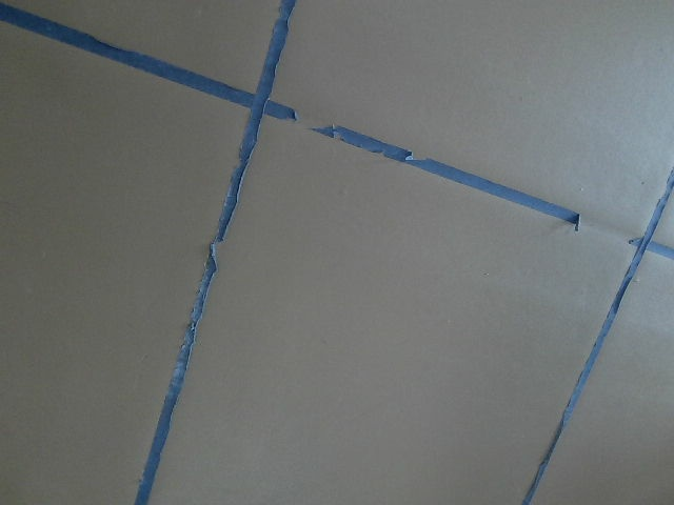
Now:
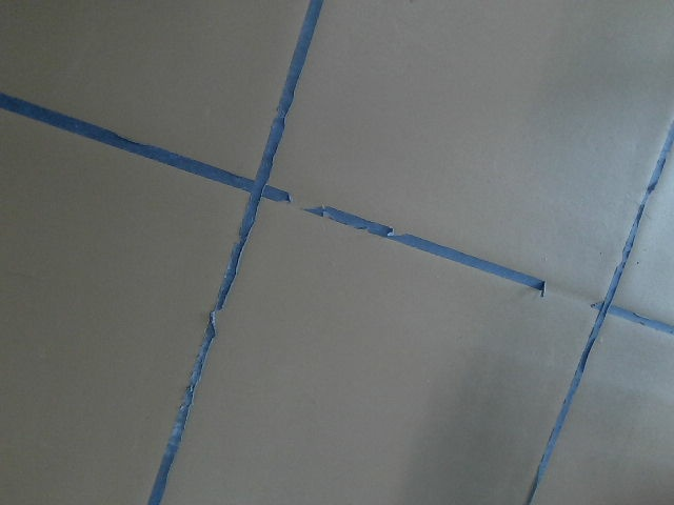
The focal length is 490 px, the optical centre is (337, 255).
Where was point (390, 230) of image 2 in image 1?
[408, 154]
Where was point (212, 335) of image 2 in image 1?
[213, 269]
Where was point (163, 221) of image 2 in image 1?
[154, 141]
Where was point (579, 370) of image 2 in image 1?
[612, 312]
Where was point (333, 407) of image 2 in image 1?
[346, 348]
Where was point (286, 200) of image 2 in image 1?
[292, 118]
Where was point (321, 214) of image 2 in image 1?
[331, 134]
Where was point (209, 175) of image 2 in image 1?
[203, 87]
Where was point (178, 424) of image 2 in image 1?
[180, 364]
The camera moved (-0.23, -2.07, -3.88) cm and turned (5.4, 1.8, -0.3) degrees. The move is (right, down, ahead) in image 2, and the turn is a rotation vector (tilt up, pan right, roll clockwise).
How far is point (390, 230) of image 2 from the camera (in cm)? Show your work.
In image 1: (408, 154)
Lens distortion: small
Without the rotation = (408, 154) rotated by (-5.4, -1.8, 0.3) degrees = (392, 202)
Disparity in y = 202 − 230 = -28 px
Pixels from centre = 202 − 255 = -53 px
Depth = (focal length × move down − pixels from centre × move ahead) / disparity = (490 × (-2.07) − (-53) × (-3.88)) / (-28) = (-1014.3 − 205.64) / (-28) = -1219.94 / (-28) = 43.6 cm
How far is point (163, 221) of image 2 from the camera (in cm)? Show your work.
In image 1: (154, 141)
Lens distortion: small
Without the rotation = (154, 141) rotated by (-5.4, -1.8, 0.3) degrees = (140, 187)
Disparity in y = 187 − 221 = -34 px
Pixels from centre = 187 − 255 = -68 px
Depth = (focal length × move down − pixels from centre × move ahead) / disparity = (490 × (-2.07) − (-68) × (-3.88)) / (-34) = (-1014.3 − 263.84) / (-34) = -1278.14 / (-34) = 37.6 cm
